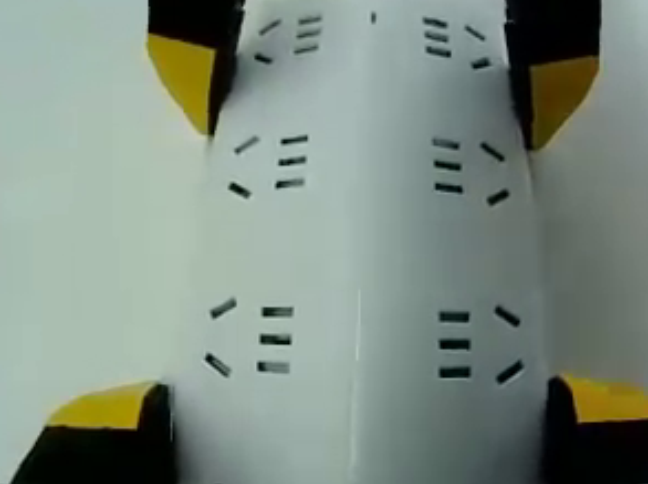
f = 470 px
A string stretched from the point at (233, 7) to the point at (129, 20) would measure 11.0 centimetres.
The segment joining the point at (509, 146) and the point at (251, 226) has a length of 7.3 centimetres.
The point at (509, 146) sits 12.1 centimetres from the camera.
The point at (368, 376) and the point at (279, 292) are 2.7 centimetres apart.
